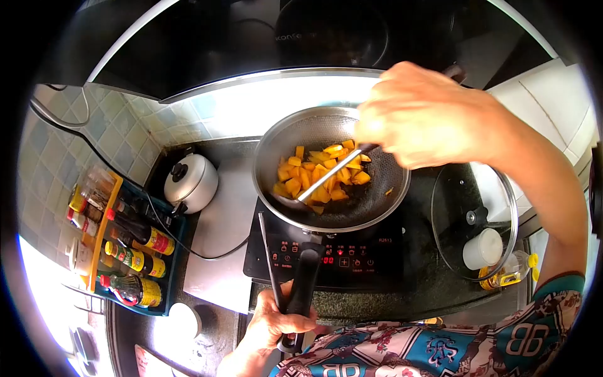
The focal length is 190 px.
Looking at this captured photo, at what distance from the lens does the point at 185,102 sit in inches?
19.50

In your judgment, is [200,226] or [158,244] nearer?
[158,244]

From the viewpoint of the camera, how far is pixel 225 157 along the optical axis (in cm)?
68.1

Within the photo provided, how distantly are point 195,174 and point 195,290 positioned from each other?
37.7cm

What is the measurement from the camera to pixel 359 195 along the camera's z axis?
41.0 centimetres

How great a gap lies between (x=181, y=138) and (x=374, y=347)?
2.886 feet

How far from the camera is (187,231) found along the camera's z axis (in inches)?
22.07

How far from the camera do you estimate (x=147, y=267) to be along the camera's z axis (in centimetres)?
40.2

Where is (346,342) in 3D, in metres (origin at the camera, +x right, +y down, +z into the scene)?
(0.058, 0.248, 0.239)

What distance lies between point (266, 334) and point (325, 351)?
0.099 meters

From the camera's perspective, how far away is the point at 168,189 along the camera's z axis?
1.747 feet

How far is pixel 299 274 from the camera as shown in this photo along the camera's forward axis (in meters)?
0.235

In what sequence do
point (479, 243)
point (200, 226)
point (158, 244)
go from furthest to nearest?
point (200, 226), point (158, 244), point (479, 243)

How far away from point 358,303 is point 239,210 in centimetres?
45.5

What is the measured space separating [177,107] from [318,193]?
578mm

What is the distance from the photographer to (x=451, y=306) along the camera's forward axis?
1.195 ft

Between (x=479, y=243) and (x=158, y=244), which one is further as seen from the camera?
(x=158, y=244)

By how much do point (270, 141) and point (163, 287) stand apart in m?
0.593

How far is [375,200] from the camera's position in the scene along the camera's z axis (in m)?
0.381

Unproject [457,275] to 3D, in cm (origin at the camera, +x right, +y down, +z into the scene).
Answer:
(44.1, 25.7, 41.5)

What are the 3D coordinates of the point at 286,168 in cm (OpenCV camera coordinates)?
(-5.6, -5.0, 43.2)

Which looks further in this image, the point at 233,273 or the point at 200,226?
the point at 200,226

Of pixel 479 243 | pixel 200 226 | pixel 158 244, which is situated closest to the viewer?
pixel 479 243
